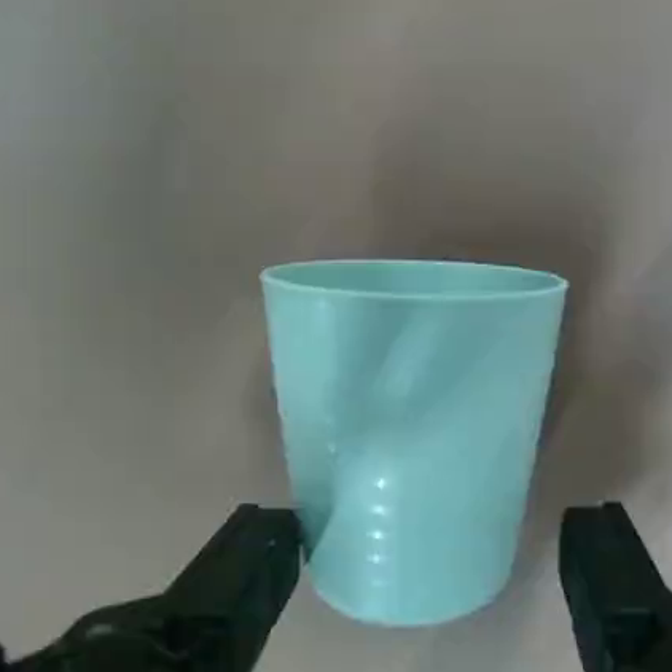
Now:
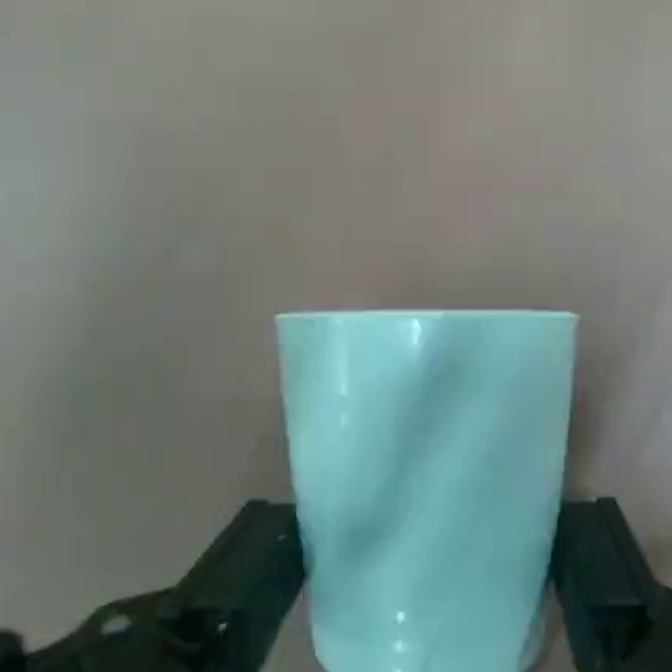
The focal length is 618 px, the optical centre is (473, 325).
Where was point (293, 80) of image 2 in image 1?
out of view
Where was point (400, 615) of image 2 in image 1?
[375, 556]
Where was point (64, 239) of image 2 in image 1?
[46, 155]
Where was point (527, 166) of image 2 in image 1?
[523, 101]
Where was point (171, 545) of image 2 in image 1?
[174, 458]
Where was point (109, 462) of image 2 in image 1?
[111, 381]
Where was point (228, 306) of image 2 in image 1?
[217, 235]
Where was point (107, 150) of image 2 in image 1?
[81, 58]
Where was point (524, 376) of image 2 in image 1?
[495, 359]
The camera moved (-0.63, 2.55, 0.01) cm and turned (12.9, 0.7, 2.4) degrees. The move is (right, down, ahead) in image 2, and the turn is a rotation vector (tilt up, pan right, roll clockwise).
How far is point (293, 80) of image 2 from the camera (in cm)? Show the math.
Same point in image 1: out of view, so can't triangulate
Estimated depth ~ 20.9 cm
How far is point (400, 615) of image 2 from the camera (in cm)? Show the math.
Same point in image 1: (375, 556)
Lens distortion: small
Corrected for the turn = (375, 556) rotated by (-12.9, -0.7, -2.4) degrees = (369, 738)
Disparity in y = 738 - 615 = 123 px
Pixels from centre = 738 - 325 = 413 px
Depth = (focal length * move down - pixels from centre * move ahead) / disparity = (618 * 2.55 - 413 * 0.01) / 123 = (1575.9 - 4.13) / 123 = 1571.77 / 123 = 12.8 cm
